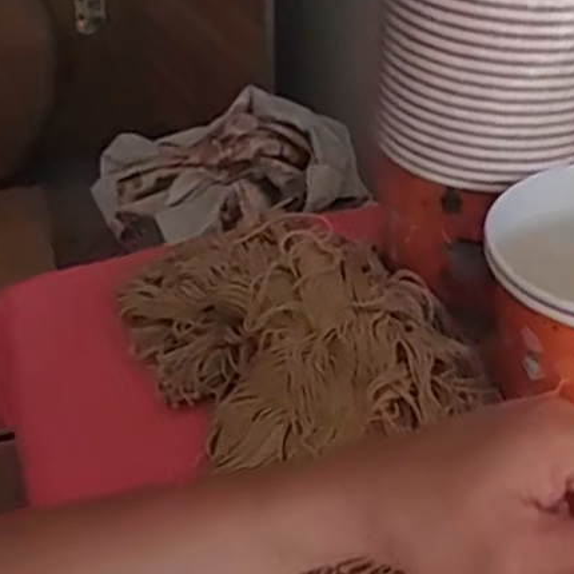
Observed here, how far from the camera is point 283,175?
1147mm

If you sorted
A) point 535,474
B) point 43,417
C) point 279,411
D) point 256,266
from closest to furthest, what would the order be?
point 535,474, point 279,411, point 256,266, point 43,417

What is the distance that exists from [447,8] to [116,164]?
29.96 inches

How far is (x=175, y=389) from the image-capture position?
22.03 inches

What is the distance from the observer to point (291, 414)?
50.1 cm

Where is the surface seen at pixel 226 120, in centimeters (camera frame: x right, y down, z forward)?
(-8.0, -22.0, 115.2)

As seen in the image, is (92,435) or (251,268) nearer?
(251,268)

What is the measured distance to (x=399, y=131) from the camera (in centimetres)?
54.5

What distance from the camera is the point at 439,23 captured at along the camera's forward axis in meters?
0.494

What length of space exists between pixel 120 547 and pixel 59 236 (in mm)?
976

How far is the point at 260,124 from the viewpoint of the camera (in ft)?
3.759

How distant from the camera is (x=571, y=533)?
285 mm

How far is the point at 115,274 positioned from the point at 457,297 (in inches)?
10.77

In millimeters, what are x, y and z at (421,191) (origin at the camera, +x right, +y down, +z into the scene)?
(92, -64, 573)

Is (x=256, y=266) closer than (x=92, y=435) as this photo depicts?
Yes

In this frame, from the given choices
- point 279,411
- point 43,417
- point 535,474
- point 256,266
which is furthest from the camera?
point 43,417

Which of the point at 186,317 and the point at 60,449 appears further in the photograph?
the point at 60,449

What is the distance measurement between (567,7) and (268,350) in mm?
263

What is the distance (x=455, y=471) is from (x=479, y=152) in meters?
0.288

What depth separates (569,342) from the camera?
44.2cm

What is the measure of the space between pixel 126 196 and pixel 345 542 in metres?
0.890

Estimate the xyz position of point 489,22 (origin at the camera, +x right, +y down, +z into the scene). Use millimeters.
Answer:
(116, -150, 487)

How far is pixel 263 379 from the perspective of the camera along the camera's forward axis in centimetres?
51.8
